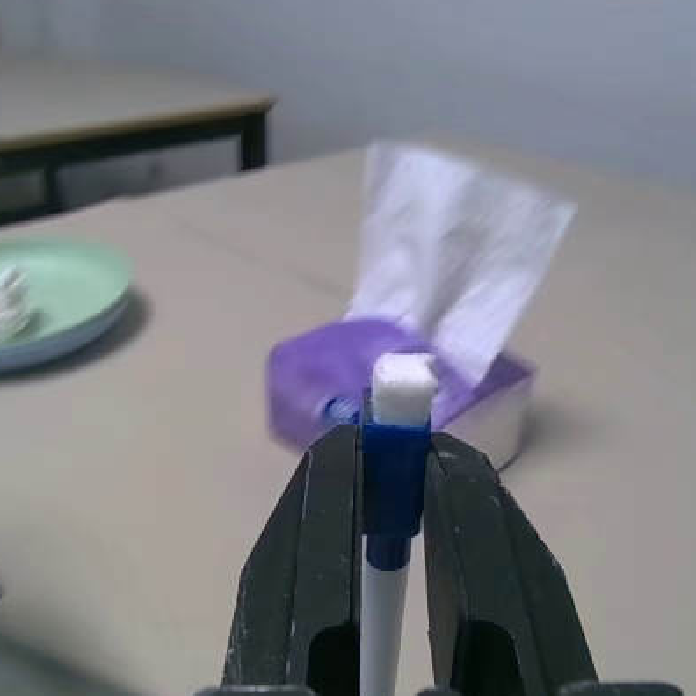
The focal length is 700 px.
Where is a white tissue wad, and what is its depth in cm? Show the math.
Location: (459, 238)
Endpoints: (364, 215), (529, 297)
Apparent span = √((529 − 364)² + (297 − 215)²) = 184 px
Physical span ≈ 10.1 cm
Distance = focal length × physical span / apparent span = 700 × 10.1 / 184 = 38.4 cm
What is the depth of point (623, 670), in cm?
30.0
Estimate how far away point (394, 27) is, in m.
1.551
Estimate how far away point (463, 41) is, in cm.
145.6
